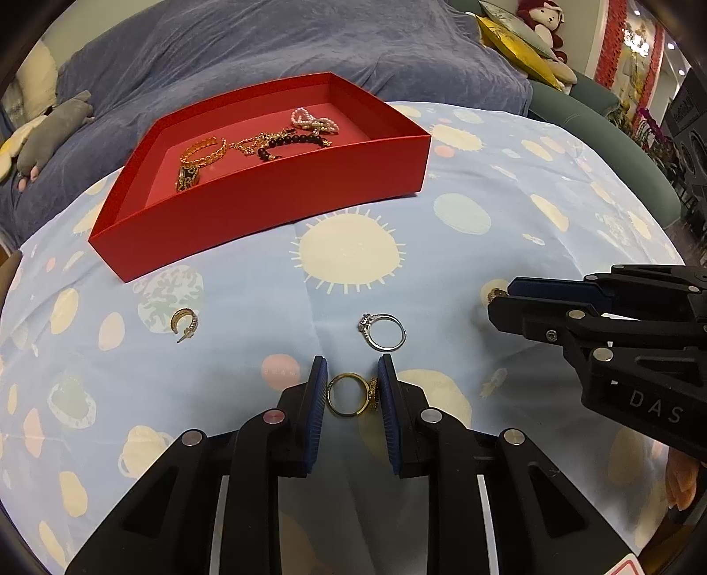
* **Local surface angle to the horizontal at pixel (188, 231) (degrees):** 89
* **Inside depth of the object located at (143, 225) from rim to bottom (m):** 0.049
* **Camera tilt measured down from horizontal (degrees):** 56
